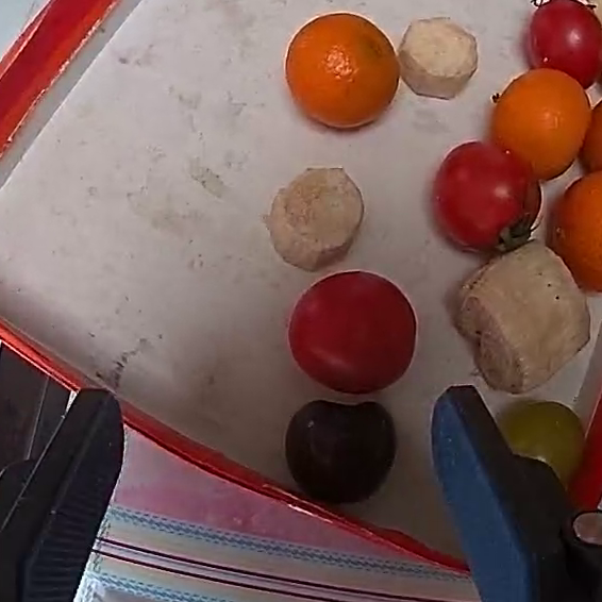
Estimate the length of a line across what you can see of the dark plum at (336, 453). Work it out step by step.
True size: about 2.8 cm
Edge pixels: (285, 453), (396, 453)
Size in the image = 396 - 285 = 111 px
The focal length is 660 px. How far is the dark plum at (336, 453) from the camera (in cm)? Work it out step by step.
Depth = focal length * true size / size in the image = 660 * 2.8 / 111 = 16.6 cm
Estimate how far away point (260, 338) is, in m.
0.18
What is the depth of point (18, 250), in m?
0.19
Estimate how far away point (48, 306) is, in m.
0.19
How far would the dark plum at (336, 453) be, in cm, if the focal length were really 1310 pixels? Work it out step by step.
Depth = focal length * true size / size in the image = 1310 * 2.8 / 111 = 33.0 cm
